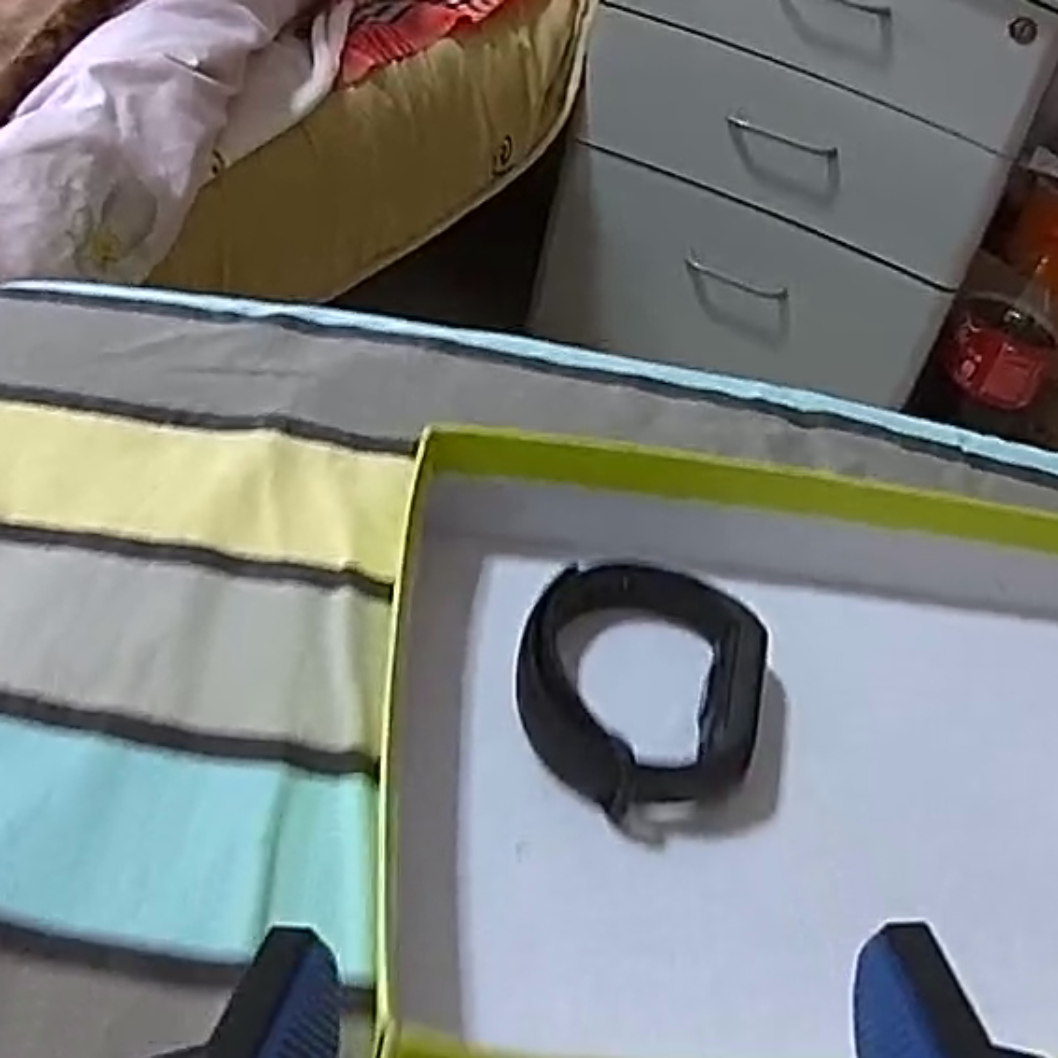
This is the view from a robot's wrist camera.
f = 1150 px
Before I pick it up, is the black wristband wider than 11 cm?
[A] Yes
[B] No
[B]

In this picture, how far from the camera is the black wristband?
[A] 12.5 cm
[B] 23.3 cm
[B]

